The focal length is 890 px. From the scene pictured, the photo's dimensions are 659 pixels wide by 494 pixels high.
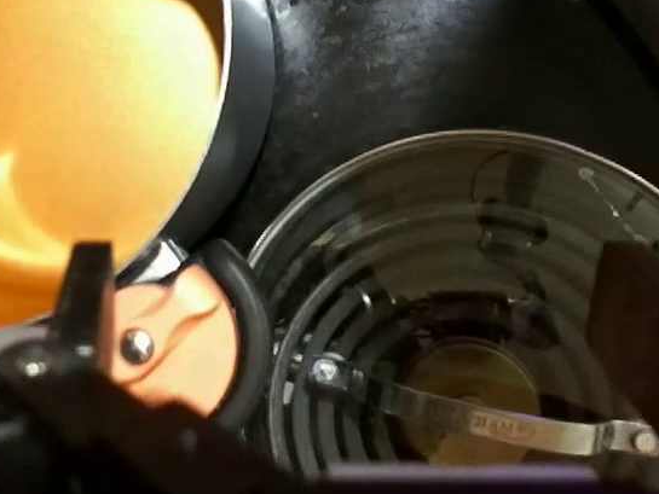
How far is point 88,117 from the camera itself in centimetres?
43.9

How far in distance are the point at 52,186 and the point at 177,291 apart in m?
0.188

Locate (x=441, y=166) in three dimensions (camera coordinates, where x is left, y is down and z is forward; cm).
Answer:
(-5.0, -3.8, 41.8)

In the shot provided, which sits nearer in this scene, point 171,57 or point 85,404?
point 85,404

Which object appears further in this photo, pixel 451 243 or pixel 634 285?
pixel 451 243

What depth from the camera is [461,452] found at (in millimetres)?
428

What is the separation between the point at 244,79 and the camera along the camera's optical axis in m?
0.341

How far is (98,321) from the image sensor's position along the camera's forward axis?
12.6cm

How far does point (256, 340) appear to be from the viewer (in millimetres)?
295

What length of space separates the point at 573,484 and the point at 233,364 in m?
0.197

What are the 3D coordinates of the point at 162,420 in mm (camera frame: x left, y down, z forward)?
(18, 19, 96)

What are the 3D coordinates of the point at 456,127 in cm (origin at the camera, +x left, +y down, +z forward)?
(-5.8, -5.6, 42.4)

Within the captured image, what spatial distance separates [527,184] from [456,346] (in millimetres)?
80

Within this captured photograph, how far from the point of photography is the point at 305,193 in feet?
1.334

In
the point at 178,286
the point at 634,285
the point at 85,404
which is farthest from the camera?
the point at 178,286

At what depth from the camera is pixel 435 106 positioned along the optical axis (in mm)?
424

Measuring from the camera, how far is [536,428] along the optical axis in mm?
354

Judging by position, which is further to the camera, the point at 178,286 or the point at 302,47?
the point at 302,47

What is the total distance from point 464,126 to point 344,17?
7.6 centimetres

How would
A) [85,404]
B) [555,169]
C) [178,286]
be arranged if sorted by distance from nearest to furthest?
[85,404] < [178,286] < [555,169]

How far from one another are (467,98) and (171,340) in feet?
0.668

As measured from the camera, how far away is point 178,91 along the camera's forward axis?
0.432 m

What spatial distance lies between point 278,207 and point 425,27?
4.29 inches
